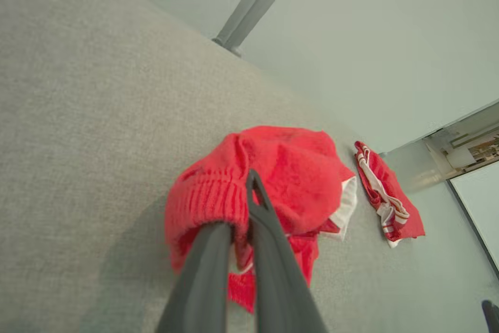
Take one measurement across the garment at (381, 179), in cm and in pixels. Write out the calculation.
Actual span ≈ 18.5 cm
Edge pixels: (367, 146), (407, 237)
Span in the image = √((407 − 367)² + (237 − 146)²) = 99 px
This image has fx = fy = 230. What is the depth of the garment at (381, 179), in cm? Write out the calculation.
Depth = focal length × actual span / span in the image = 230 × 18.5 / 99 = 43.0 cm
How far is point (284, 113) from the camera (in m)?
0.37
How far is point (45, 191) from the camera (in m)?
0.14
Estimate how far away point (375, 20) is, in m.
0.63
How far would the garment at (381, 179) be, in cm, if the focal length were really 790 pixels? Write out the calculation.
Depth = focal length × actual span / span in the image = 790 × 18.5 / 99 = 147.6 cm
